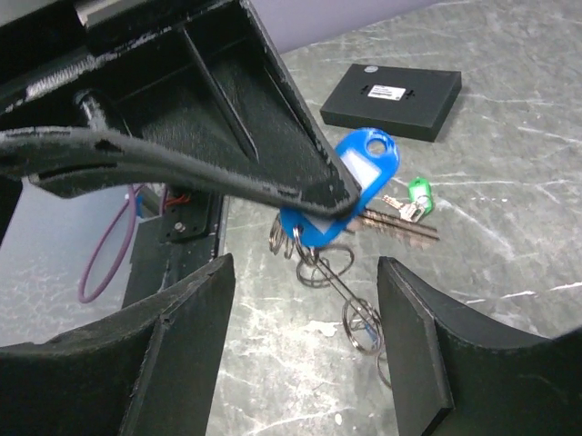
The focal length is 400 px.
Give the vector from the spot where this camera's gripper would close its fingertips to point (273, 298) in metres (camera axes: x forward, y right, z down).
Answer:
(0.276, -0.024, 0.068)

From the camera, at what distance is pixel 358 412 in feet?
1.084

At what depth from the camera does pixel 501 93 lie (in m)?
0.463

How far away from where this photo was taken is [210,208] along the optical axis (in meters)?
0.529

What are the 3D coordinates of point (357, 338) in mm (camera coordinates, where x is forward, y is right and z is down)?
(366, 63, 113)

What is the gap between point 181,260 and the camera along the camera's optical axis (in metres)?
0.504

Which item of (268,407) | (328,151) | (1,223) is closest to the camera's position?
(328,151)

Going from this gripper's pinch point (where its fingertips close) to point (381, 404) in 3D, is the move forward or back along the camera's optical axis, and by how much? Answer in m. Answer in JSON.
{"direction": "forward", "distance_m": 0.178}

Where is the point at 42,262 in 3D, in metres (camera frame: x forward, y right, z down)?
(0.608, -0.366, 0.066)

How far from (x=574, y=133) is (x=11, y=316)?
0.740 meters

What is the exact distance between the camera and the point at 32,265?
61.4 centimetres

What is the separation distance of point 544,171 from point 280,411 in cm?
35.2

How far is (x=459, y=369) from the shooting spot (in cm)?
6.0

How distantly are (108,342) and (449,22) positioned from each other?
2.164 feet

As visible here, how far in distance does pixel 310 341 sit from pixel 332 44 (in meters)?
0.498

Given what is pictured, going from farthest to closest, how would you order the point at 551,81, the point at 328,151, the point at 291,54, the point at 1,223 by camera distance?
the point at 291,54
the point at 551,81
the point at 1,223
the point at 328,151

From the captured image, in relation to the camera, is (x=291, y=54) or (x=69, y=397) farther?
(x=291, y=54)

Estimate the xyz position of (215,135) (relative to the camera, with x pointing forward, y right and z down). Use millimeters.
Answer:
(135, -25, -28)

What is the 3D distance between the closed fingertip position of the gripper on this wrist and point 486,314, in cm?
25.6

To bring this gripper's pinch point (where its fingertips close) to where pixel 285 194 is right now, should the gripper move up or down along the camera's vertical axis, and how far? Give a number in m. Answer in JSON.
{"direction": "up", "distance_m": 0.025}

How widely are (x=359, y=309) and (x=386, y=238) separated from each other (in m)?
0.082

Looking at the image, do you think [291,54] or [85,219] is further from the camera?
[291,54]

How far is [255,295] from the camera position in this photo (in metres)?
0.437

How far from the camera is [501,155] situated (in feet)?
1.359

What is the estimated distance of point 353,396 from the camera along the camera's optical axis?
1.114ft

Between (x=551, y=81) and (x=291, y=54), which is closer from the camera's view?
(x=551, y=81)

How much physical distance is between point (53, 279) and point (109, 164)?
1.693ft
